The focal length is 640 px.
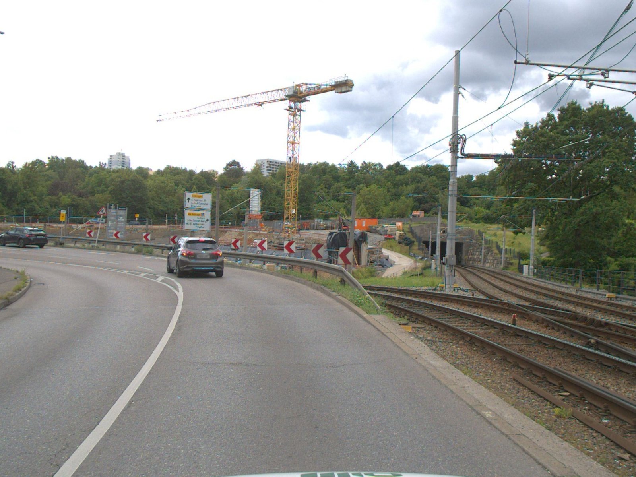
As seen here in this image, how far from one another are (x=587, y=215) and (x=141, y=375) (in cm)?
6730

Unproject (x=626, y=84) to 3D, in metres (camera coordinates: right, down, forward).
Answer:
(5.93, -2.82, 12.33)

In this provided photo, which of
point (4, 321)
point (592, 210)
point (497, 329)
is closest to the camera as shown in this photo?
point (4, 321)

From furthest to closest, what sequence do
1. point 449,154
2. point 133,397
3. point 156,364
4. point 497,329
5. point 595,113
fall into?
point 595,113 → point 449,154 → point 497,329 → point 156,364 → point 133,397

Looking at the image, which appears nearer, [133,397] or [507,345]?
[133,397]

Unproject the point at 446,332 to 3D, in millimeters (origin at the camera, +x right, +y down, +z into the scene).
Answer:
(2737, 1913, 13650)

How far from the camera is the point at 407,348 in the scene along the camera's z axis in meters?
9.90

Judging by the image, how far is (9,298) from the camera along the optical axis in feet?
50.4

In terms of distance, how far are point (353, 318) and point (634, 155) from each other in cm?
7119

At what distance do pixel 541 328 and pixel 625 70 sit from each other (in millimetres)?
6457

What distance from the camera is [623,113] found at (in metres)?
74.7

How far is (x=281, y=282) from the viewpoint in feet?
80.4

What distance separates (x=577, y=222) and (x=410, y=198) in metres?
43.3

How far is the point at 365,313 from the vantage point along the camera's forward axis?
1410 centimetres

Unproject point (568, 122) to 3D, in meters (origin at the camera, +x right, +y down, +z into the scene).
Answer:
(29.10, -12.90, 74.64)

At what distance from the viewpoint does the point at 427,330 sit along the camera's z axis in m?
13.9

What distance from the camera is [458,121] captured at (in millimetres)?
33171

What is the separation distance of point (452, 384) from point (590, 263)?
75753 millimetres

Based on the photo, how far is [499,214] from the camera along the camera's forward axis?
79802 mm

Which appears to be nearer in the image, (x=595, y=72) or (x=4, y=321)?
(x=595, y=72)

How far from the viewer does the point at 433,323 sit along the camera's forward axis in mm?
15303

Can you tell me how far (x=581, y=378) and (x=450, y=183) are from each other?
26.1 metres

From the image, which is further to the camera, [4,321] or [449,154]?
[449,154]
